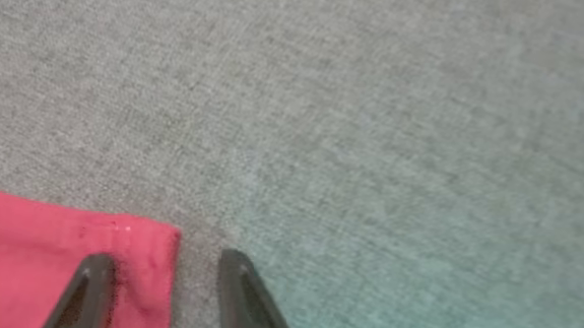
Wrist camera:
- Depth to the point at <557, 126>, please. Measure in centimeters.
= 12.8
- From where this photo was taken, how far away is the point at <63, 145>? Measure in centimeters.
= 11.3
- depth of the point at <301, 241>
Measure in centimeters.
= 10.7
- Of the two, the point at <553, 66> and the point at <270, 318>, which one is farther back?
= point at <553, 66>
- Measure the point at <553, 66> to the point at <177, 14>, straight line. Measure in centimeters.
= 9.1
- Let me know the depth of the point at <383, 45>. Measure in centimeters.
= 13.6
